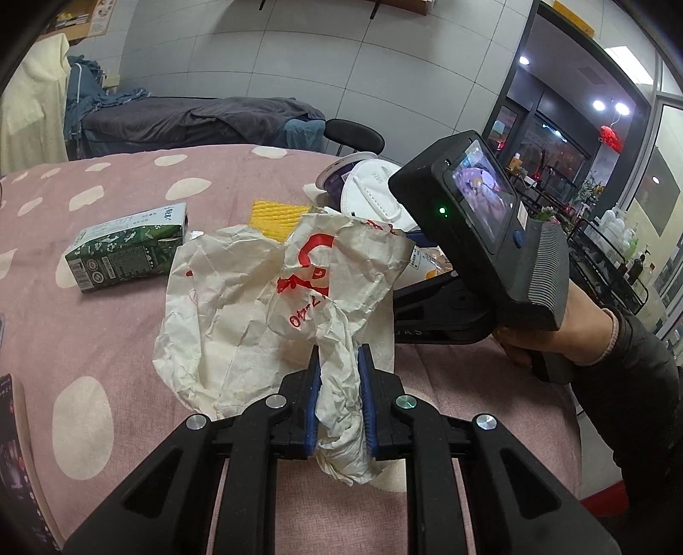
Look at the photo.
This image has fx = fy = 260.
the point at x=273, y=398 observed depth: 77 millimetres
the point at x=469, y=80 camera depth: 874 millimetres
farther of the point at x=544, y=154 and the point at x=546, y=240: the point at x=544, y=154
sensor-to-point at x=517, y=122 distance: 2896 millimetres
